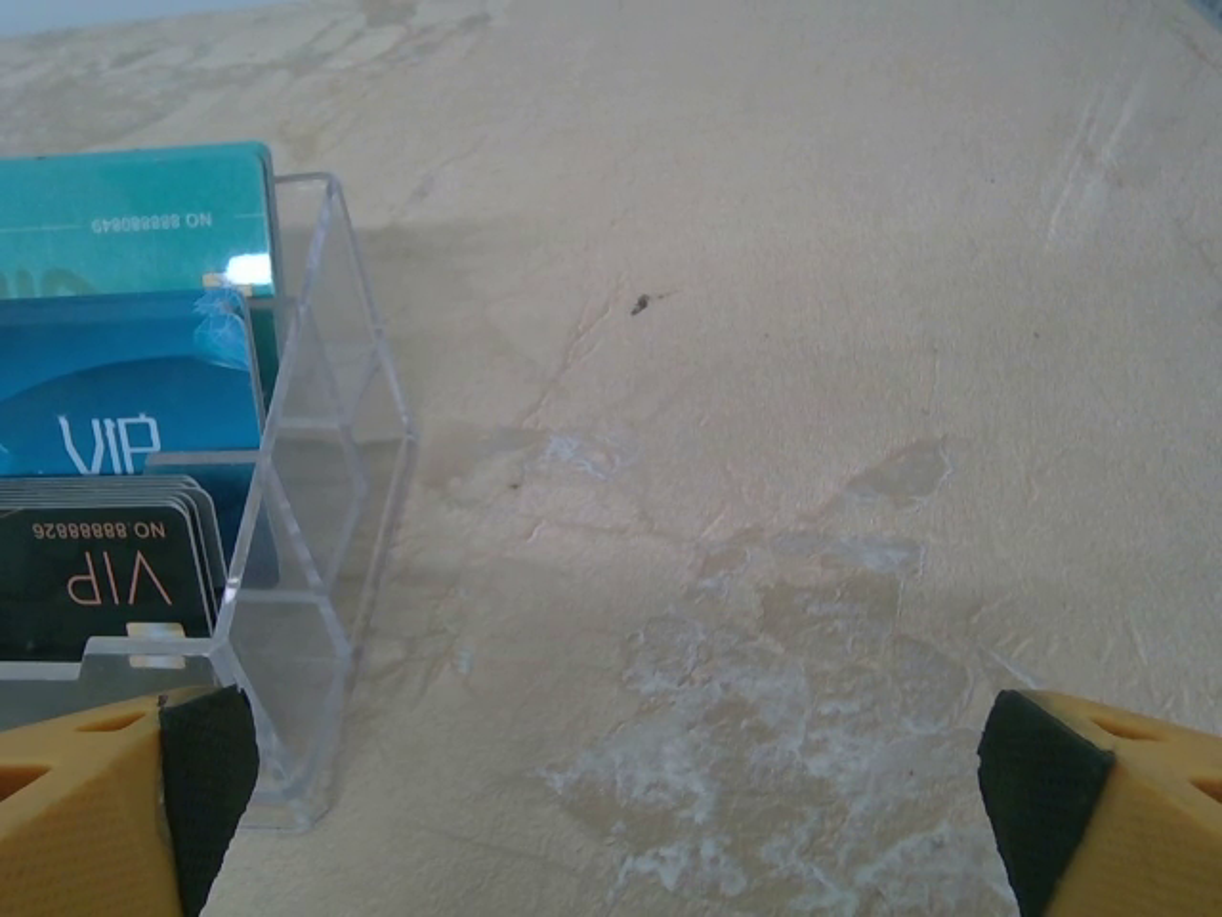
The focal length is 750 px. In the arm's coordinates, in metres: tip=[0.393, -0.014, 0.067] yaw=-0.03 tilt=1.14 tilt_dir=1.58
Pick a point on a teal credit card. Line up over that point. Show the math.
Teal credit card: at (180, 218)
Where the gripper would land: (637, 827)
Gap right in the picture ≈ -0.090 m
Gap up in the picture ≈ 0.103 m
Picture right, in the arm's axes = (cos(yaw), sin(yaw)) = (cos(-0.03), sin(-0.03)) = (1.000, -0.030)
Picture up, in the arm's axes = (-sin(yaw), cos(yaw)) = (0.030, 1.000)
Move = gap right × picture right + gap up × picture up = -0.090 × (1.000, -0.030) + 0.103 × (0.030, 1.000) = (-0.087, 0.106) m
Target = tip + move = (0.393, -0.014) + (-0.087, 0.106) = (0.306, 0.092) m
Length of the move = √((-0.087)² + 0.106²) = 0.137 m
Lined up to begin with (within 0.02 m)? 0.137 ≥ 0.02, so no
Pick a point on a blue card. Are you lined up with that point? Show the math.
Blue card: at (111, 381)
Where the gripper would land: (637, 827)
Gap right in the picture ≈ -0.098 m
Gap up in the picture ≈ 0.068 m
Picture right, in the arm's axes = (cos(yaw), sin(yaw)) = (cos(-0.03), sin(-0.03)) = (1.000, -0.030)
Picture up, in the arm's axes = (-sin(yaw), cos(yaw)) = (0.030, 1.000)
Move = gap right × picture right + gap up × picture up = -0.098 × (1.000, -0.030) + 0.068 × (0.030, 1.000) = (-0.096, 0.071) m
Target = tip + move = (0.393, -0.014) + (-0.096, 0.071) = (0.297, 0.057) m
Length of the move = √((-0.096)² + 0.071²) = 0.119 m
Lined up (within 0.02 m)? 0.119 ≥ 0.02, so no
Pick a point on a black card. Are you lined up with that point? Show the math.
Black card: at (86, 572)
Where the gripper would land: (637, 827)
Gap right in the picture ≈ -0.093 m
Gap up in the picture ≈ 0.032 m
Picture right, in the arm's axes = (cos(yaw), sin(yaw)) = (cos(-0.03), sin(-0.03)) = (1.000, -0.030)
Picture up, in the arm's axes = (-sin(yaw), cos(yaw)) = (0.030, 1.000)
Move = gap right × picture right + gap up × picture up = -0.093 × (1.000, -0.030) + 0.032 × (0.030, 1.000) = (-0.092, 0.035) m
Target = tip + move = (0.393, -0.014) + (-0.092, 0.035) = (0.301, 0.021) m
Length of the move = √((-0.092)² + 0.035²) = 0.098 m
Lined up (within 0.02 m)? 0.098 ≥ 0.02, so no
